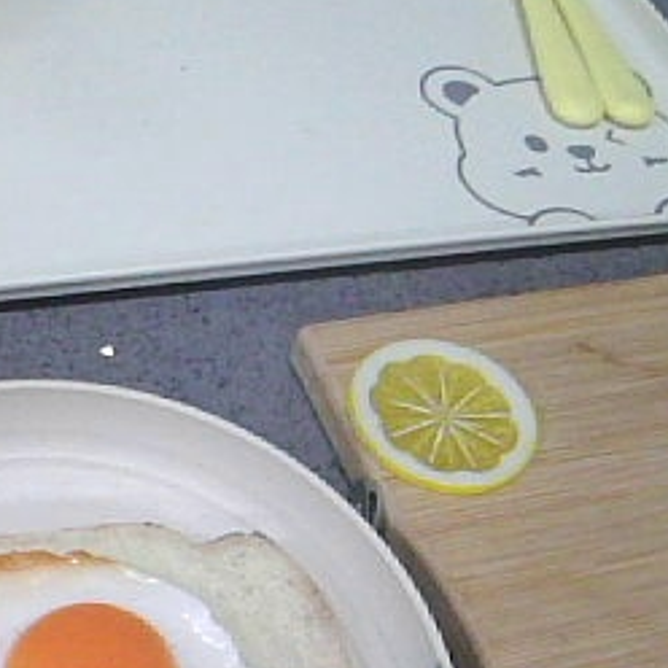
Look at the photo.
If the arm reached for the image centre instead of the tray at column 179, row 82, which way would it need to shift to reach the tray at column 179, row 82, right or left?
left
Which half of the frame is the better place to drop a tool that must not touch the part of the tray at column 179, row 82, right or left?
right
